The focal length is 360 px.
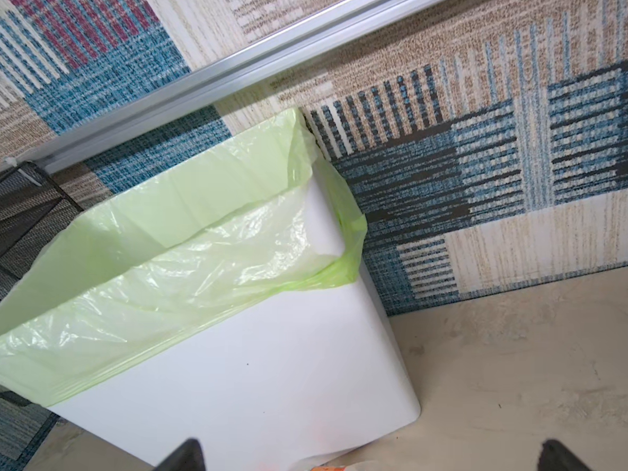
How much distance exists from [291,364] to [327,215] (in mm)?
143

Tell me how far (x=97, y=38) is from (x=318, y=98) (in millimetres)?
233

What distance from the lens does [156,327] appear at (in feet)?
0.925

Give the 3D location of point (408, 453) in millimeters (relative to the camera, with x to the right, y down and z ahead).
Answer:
(108, 234, 382)

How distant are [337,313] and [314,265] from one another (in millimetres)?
58

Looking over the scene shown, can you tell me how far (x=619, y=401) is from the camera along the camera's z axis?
312 millimetres

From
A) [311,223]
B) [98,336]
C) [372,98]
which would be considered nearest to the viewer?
[311,223]

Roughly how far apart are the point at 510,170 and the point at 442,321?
0.216 meters

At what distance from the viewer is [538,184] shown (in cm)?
40.7

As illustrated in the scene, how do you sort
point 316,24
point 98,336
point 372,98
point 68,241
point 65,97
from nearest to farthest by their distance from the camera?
point 98,336 → point 316,24 → point 372,98 → point 68,241 → point 65,97

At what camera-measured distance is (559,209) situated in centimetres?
41.5

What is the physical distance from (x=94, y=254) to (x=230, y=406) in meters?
0.234

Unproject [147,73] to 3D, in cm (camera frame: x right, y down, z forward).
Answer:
(-17.7, -16.5, 44.5)

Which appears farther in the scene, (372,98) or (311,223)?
(372,98)

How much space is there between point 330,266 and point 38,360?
214 millimetres

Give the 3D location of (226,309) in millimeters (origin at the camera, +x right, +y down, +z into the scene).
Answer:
(-64, 54, 283)

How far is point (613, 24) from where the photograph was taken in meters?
0.308

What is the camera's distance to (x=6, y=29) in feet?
1.472

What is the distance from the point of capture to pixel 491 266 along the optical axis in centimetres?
48.2

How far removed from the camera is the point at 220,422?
0.355 m

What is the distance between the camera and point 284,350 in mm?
317

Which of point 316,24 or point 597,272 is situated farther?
point 597,272

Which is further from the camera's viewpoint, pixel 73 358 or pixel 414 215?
pixel 414 215
